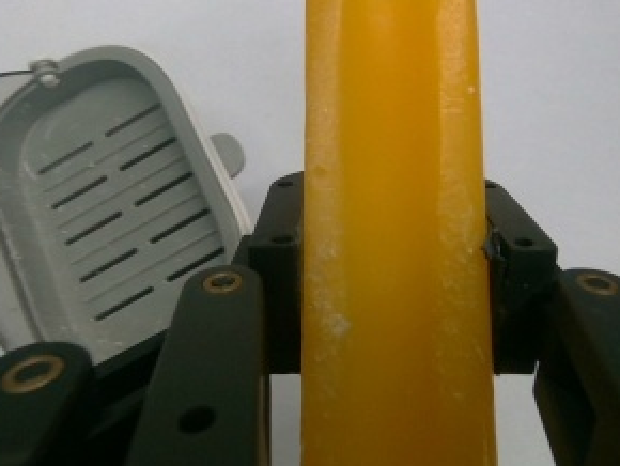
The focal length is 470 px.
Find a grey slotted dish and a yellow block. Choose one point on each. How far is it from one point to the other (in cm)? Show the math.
Grey slotted dish: at (93, 199), depth ≈ 18.1 cm
Yellow block: at (398, 398), depth ≈ 7.6 cm
Offset in the image plane ≈ 11.6 cm
Depth offset = 18.1 − 7.6 = 10.5 cm
Total distance = √(offset in the image plane² + depth offset²) = √(11.6² + 10.5²) = 15.6 cm
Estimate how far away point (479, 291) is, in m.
0.080
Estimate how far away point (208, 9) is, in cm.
24.8
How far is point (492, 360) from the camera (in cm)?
8.5
